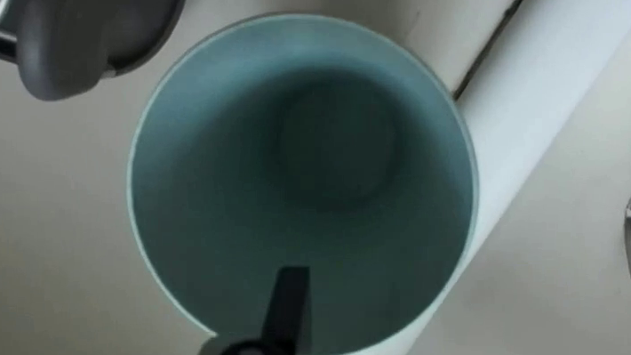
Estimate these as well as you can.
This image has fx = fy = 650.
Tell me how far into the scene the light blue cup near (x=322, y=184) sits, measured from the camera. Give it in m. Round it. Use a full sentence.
The light blue cup near (x=322, y=184) lies at roughly 0.29 meters from the camera.
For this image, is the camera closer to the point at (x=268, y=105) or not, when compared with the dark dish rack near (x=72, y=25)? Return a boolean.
False
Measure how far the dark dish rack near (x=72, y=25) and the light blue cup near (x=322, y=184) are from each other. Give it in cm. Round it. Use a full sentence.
The dark dish rack near (x=72, y=25) and the light blue cup near (x=322, y=184) are 14 centimeters apart.
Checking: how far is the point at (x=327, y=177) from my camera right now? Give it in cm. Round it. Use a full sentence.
The distance from the camera to the point at (x=327, y=177) is 29 centimeters.
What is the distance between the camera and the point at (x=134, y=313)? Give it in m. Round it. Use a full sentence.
The estimated depth of the point at (x=134, y=313) from the camera is 0.32 meters.
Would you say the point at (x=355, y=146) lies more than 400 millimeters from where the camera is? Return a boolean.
False
